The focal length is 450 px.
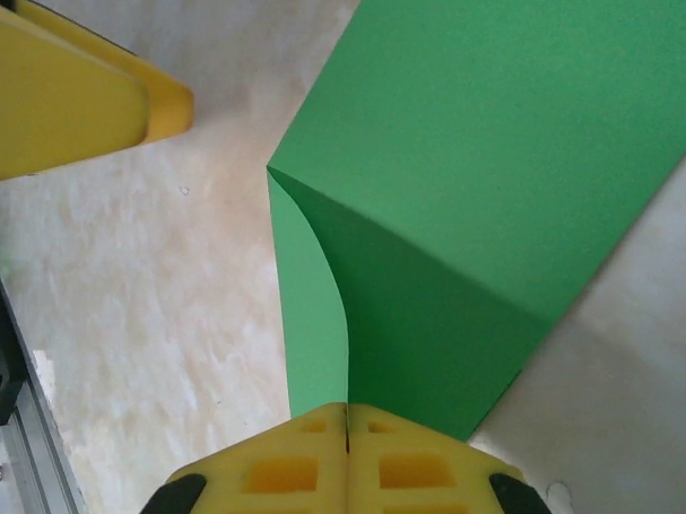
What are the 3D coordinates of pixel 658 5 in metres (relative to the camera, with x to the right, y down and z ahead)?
(0.068, -0.054, 0.095)

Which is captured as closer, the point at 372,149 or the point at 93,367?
the point at 372,149

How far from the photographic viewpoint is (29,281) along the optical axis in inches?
12.12

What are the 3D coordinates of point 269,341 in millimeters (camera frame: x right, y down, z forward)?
(-27, 31, 161)

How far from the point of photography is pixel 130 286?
0.224m

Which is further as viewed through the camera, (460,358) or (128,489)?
(128,489)

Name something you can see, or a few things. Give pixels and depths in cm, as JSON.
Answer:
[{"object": "sheet", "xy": [489, 154], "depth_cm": 11.3}]

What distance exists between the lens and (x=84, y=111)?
100 mm

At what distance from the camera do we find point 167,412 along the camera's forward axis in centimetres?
19.6

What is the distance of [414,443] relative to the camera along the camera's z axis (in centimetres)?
7.3

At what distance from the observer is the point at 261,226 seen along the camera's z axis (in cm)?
16.8

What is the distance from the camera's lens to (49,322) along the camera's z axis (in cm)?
28.2

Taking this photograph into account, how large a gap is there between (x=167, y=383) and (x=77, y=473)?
10.5cm

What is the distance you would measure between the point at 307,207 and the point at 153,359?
0.117m

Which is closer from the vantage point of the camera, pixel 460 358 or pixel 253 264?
pixel 460 358

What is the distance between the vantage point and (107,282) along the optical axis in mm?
238

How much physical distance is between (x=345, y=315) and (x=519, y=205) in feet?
0.185

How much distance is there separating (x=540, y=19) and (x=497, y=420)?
0.328ft
